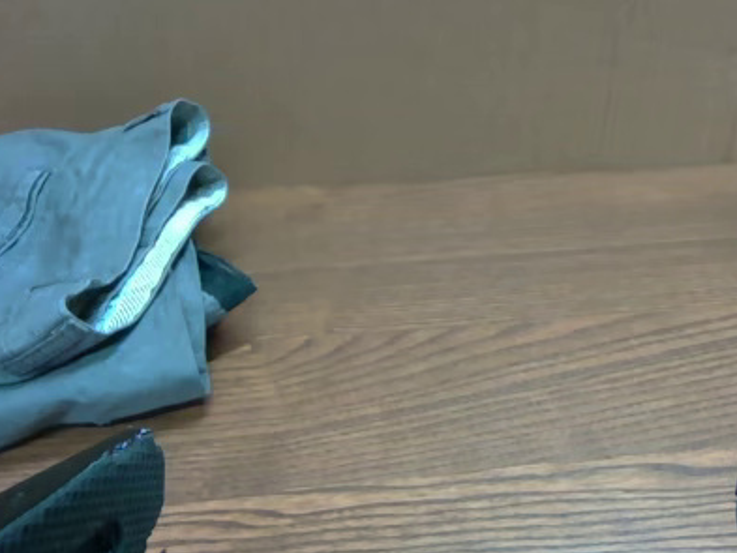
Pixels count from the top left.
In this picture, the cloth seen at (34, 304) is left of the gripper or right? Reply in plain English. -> Relative to the end effector, the cloth seen at (34, 304) falls on the left.
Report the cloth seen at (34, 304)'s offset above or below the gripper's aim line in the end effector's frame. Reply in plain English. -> The TCP, moving up or down in gripper coordinates to center on the cloth seen at (34, 304), needs to go 90 mm down.
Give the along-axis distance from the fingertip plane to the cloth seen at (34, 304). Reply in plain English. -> Ignoring sideways offset, the cloth seen at (34, 304) is ahead of the fingertips along the gripper's pointing direction by 194 mm.
